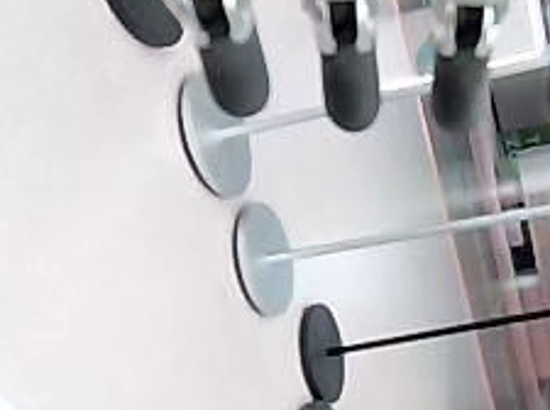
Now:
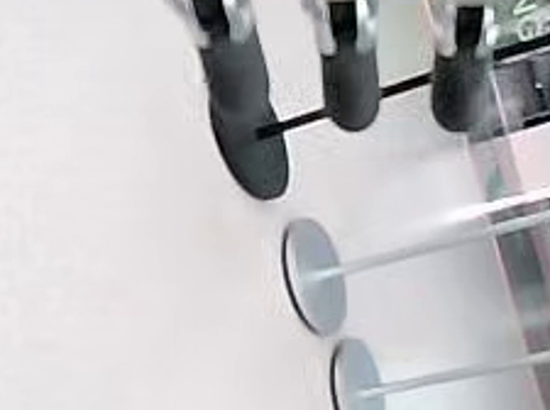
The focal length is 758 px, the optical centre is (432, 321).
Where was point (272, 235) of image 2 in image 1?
[166, 87]
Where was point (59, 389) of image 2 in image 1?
out of view
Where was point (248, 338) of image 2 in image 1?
[129, 191]
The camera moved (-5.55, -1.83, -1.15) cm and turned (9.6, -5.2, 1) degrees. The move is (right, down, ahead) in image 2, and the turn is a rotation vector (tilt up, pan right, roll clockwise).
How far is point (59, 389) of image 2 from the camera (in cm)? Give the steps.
In image 1: out of view, so can't triangulate
Depth ~ 80.9 cm
